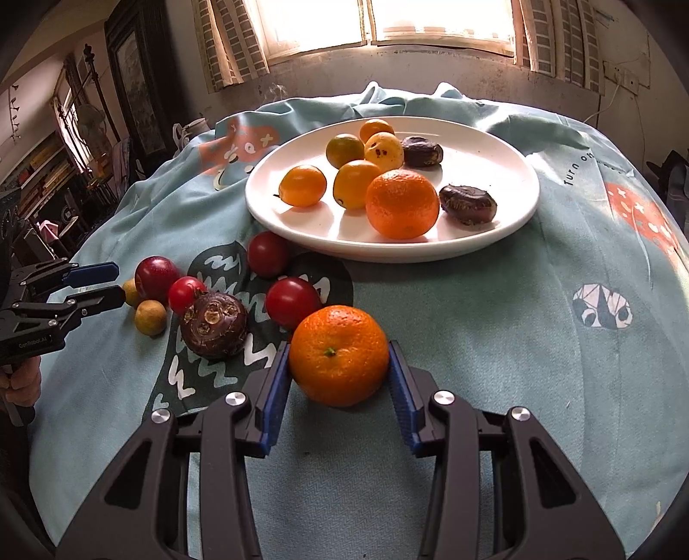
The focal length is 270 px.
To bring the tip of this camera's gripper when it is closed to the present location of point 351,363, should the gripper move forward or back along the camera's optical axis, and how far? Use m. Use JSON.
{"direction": "back", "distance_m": 0.031}

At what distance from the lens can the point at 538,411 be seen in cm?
8.7

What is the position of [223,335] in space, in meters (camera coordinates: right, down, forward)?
(-0.066, 0.031, 0.135)

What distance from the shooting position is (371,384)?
0.101 meters

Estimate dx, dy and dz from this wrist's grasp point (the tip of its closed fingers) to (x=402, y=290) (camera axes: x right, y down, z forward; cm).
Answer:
(3.4, -3.1, 2.0)

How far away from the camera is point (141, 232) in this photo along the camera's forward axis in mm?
241

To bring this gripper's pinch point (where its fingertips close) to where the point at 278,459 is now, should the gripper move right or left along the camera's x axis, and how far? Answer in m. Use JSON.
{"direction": "left", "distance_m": 0.031}

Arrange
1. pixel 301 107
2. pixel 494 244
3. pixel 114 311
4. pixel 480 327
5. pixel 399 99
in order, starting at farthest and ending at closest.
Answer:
pixel 301 107 > pixel 399 99 > pixel 114 311 > pixel 494 244 > pixel 480 327

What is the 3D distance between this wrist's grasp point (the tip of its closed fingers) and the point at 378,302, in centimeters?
3.7

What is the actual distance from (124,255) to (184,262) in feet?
0.380

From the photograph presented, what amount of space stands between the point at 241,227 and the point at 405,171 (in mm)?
133

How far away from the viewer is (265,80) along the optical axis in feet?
3.082

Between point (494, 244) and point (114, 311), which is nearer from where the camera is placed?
point (494, 244)

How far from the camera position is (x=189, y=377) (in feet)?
0.448

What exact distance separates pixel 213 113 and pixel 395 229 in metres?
1.555

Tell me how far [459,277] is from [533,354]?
6.3 cm

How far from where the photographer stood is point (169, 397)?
0.129 metres

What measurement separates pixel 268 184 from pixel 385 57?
3.082 feet

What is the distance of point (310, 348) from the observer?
103 millimetres

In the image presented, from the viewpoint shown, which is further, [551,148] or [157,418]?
[551,148]

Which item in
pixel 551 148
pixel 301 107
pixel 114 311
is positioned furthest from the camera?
pixel 301 107

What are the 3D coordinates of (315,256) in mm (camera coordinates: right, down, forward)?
(-17, -16, 178)

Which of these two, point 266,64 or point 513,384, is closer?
point 513,384

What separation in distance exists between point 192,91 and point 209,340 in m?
1.663

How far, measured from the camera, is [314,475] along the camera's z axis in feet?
0.309

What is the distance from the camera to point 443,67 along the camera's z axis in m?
0.678

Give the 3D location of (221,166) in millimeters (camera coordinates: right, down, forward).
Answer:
(-169, -160, 320)
